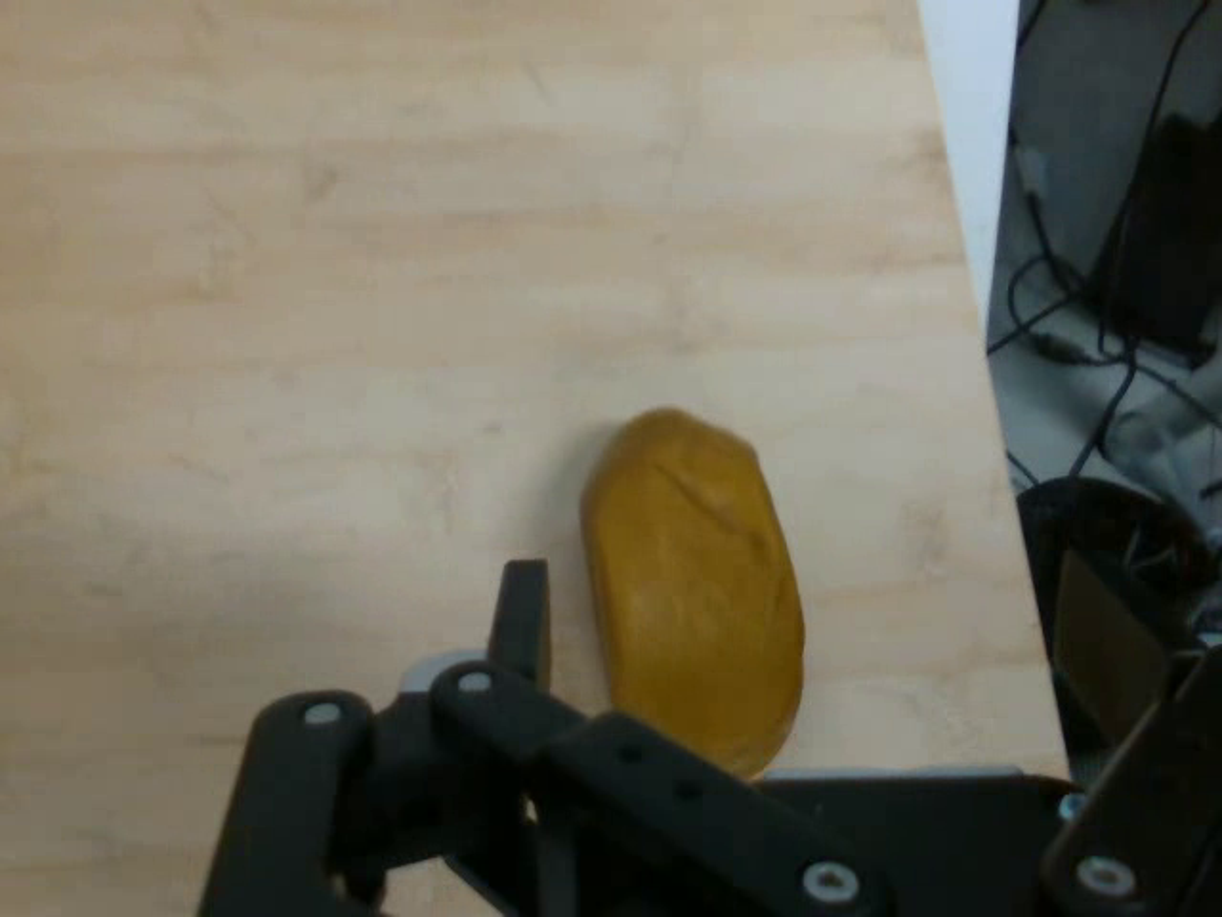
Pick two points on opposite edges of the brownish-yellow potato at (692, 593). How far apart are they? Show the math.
Physical size ~ 4.7 cm
Opposite edges: (598, 611), (794, 575)
Apparent size = sqrt((794 - 598)**2 + (611 - 575)**2) = 199 px
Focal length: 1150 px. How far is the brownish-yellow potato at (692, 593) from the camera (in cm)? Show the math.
Depth = focal length * physical size / apparent size = 1150 * 4.7 / 199 = 27.2 cm
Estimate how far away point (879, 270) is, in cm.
35.3
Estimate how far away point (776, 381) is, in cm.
33.7
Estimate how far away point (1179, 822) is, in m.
0.102
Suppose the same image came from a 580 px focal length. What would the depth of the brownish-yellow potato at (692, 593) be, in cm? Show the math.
Depth = focal length * physical size / apparent size = 580 * 4.7 / 199 = 13.7 cm
